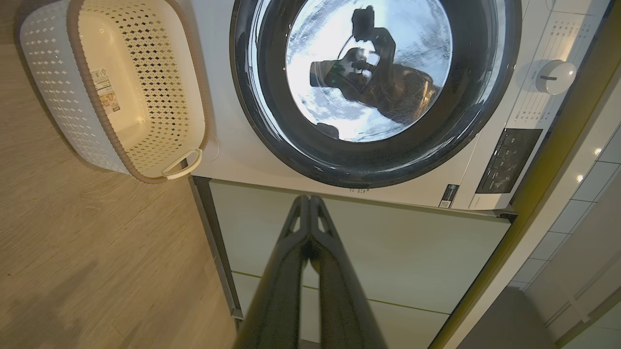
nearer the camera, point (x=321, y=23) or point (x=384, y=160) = point (x=321, y=23)
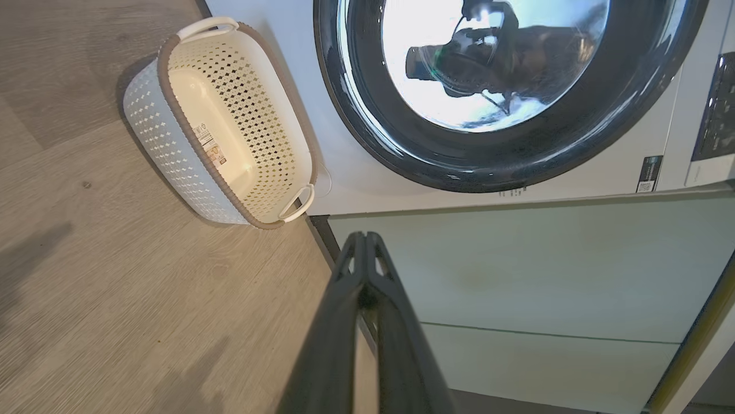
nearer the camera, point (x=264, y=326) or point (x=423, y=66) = point (x=423, y=66)
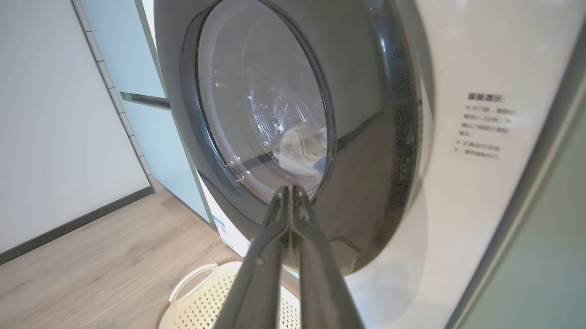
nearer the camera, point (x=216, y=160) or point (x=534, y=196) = point (x=534, y=196)
